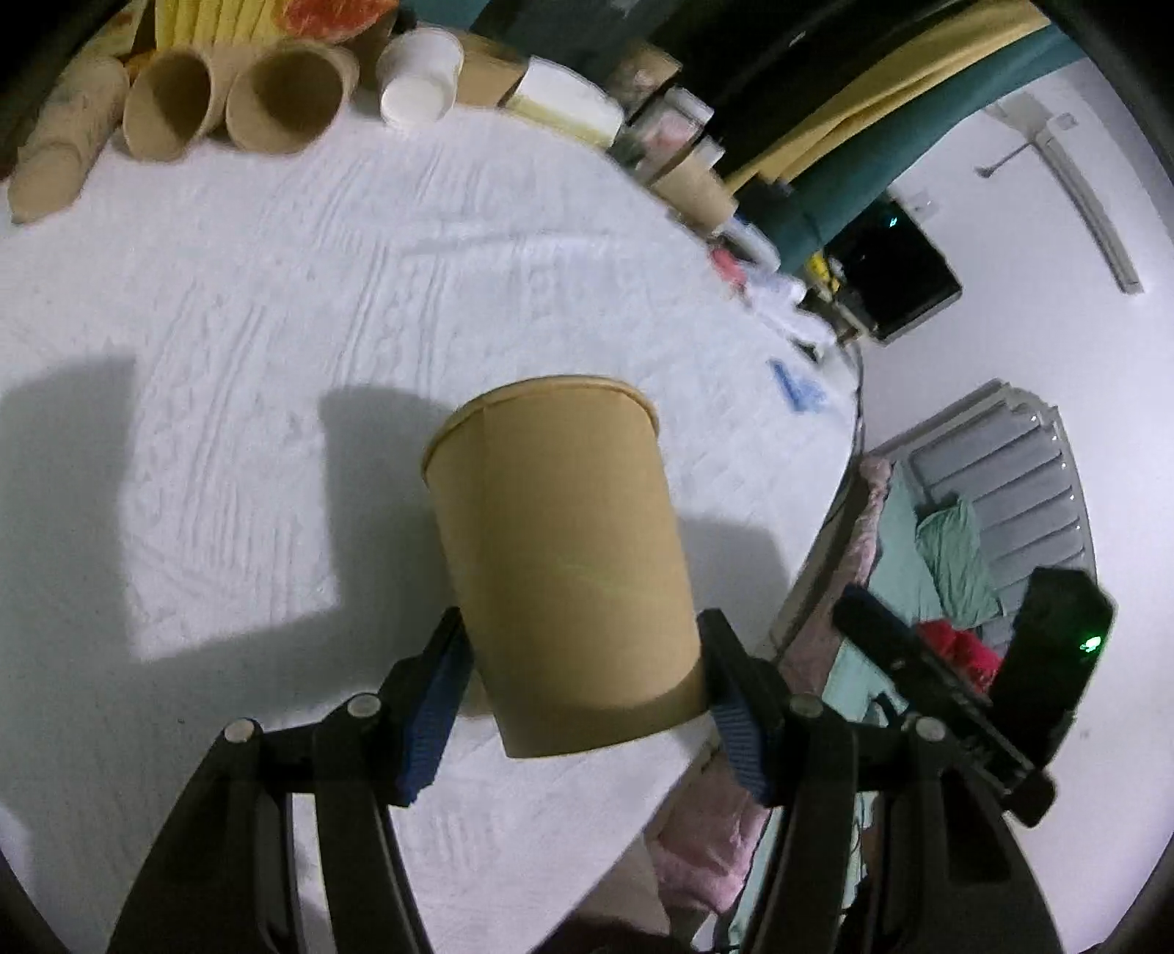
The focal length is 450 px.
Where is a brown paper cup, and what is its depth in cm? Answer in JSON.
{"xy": [548, 488], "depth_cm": 9.2}
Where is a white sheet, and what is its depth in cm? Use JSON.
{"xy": [238, 346], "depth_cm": 12.0}
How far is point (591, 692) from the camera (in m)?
0.083
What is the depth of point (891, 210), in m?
1.191
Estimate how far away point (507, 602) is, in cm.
9.0
